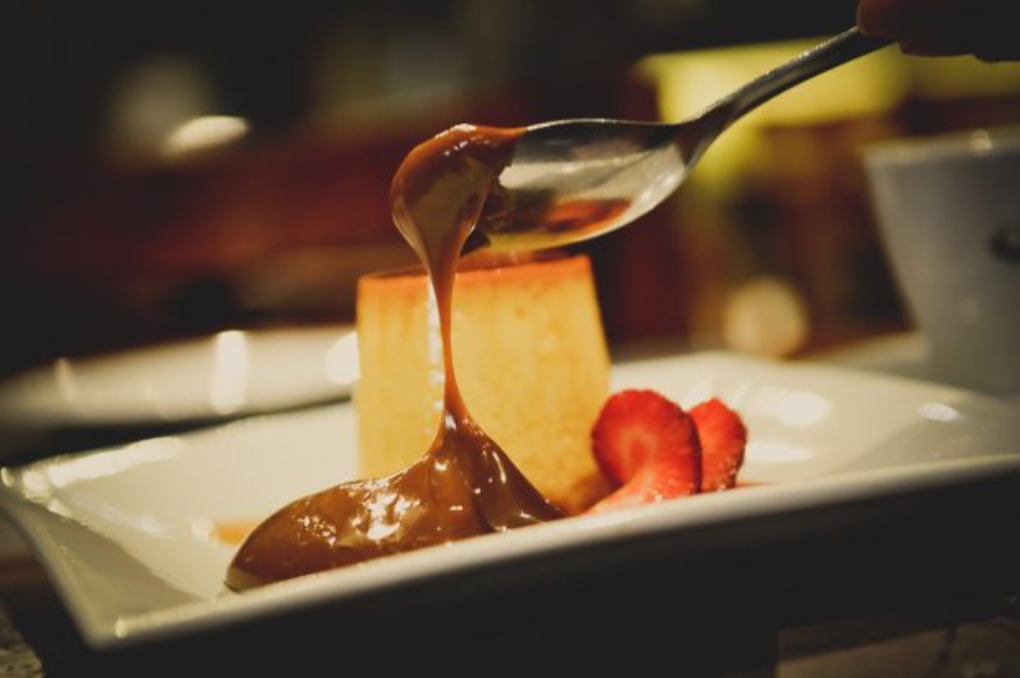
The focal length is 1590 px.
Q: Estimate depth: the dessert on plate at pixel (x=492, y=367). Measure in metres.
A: approx. 0.426 m
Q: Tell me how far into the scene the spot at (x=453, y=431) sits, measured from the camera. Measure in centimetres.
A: approx. 37.0 cm
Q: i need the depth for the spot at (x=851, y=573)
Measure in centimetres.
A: approx. 33.3 cm
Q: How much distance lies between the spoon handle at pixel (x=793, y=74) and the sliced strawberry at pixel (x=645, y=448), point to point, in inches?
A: approx. 3.8 in
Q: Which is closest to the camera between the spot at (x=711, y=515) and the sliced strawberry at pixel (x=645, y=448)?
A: the spot at (x=711, y=515)
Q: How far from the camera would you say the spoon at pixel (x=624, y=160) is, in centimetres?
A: approx. 38.5 cm
